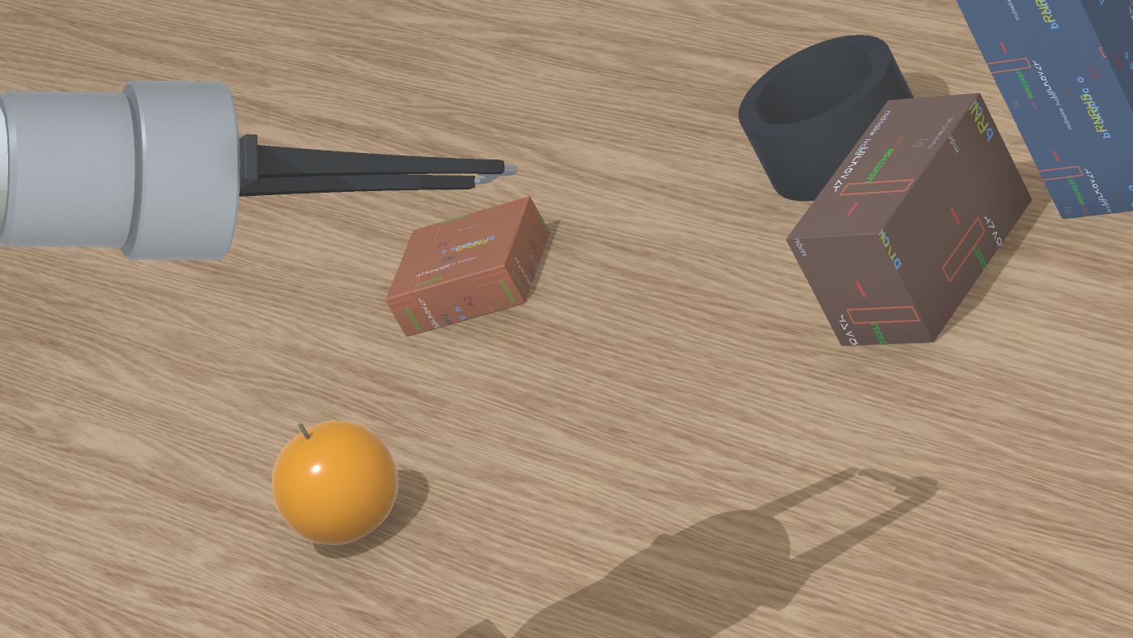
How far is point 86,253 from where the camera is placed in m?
3.031

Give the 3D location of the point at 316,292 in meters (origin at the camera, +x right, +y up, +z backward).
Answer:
(-0.156, 0.016, -2.834)

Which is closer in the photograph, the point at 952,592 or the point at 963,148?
the point at 952,592

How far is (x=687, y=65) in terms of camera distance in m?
2.857

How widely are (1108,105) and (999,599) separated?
32.8cm

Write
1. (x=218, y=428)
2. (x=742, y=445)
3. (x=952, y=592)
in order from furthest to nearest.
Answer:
1. (x=218, y=428)
2. (x=742, y=445)
3. (x=952, y=592)

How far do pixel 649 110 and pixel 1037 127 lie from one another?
0.420m

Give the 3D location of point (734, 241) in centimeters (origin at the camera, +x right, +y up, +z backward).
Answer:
(9.7, 4.5, -264.6)

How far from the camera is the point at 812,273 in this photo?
8.098ft

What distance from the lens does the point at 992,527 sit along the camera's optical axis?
2.288 metres

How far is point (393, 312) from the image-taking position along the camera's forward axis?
2.723 metres

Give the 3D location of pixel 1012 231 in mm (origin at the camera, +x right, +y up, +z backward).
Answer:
(246, 48, -2513)

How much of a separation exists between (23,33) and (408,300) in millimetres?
771

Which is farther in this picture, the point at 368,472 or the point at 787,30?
the point at 787,30

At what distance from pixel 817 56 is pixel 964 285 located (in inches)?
10.09

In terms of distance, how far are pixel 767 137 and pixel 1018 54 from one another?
0.232 meters

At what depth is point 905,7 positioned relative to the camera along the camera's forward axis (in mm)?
2786

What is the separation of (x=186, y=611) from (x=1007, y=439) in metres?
0.513

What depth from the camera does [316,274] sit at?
2854 millimetres

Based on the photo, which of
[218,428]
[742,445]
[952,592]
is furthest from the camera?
[218,428]

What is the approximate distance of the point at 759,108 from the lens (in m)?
2.670

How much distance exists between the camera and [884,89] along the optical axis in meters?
2.622

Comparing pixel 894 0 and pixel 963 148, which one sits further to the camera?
pixel 894 0
